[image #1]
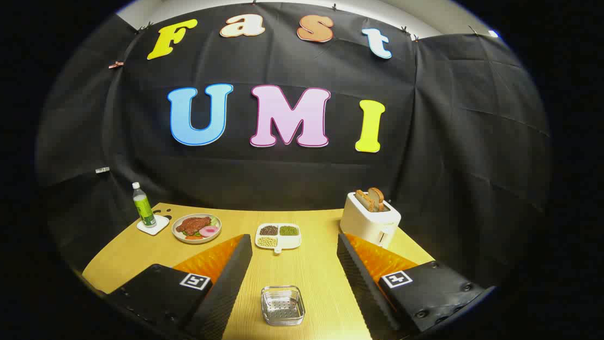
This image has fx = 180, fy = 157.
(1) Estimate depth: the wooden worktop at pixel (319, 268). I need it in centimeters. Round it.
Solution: 43
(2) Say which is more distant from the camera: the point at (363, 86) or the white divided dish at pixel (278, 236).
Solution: point at (363, 86)
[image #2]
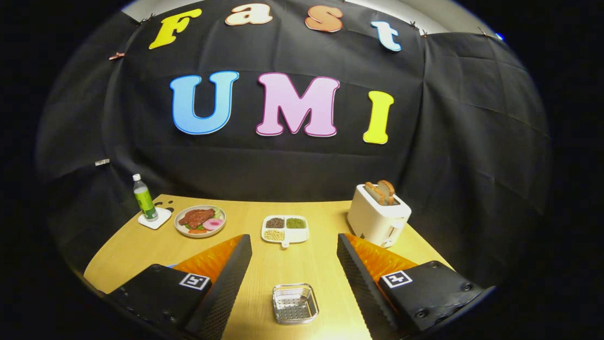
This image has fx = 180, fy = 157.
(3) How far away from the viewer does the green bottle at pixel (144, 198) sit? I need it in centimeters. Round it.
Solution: 47
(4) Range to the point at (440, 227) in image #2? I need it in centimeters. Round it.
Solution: 75
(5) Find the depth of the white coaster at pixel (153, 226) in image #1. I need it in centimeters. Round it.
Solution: 51
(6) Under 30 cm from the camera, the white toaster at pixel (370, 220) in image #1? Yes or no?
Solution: No
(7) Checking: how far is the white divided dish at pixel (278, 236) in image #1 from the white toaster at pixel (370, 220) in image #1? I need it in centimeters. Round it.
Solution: 32
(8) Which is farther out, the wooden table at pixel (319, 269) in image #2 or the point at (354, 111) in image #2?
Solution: point at (354, 111) in image #2
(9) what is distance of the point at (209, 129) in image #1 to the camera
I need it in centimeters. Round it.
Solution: 67
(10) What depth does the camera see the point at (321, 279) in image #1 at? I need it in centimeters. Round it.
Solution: 38
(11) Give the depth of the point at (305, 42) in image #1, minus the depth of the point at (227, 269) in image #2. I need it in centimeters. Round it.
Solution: 56
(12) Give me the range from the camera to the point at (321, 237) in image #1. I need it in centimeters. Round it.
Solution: 59
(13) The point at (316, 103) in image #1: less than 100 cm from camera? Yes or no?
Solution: Yes
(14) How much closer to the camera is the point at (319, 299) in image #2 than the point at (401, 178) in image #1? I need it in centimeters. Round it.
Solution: 67
